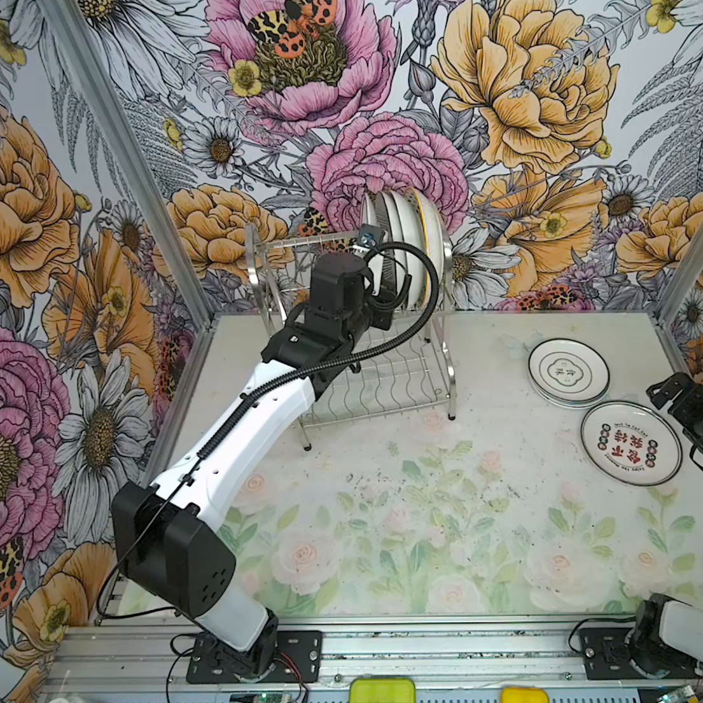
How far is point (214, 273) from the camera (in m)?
1.183
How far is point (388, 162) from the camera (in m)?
0.972
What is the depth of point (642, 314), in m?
1.271
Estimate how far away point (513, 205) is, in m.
1.045
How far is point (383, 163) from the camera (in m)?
0.973
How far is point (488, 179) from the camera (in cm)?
99.9
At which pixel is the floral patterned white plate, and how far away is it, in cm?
(623, 438), 100.8 cm
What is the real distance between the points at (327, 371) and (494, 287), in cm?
75.6
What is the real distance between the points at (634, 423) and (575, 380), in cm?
15.0
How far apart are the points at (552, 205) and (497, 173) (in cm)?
14.7
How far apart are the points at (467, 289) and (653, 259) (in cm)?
44.7
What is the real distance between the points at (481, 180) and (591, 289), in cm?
42.9
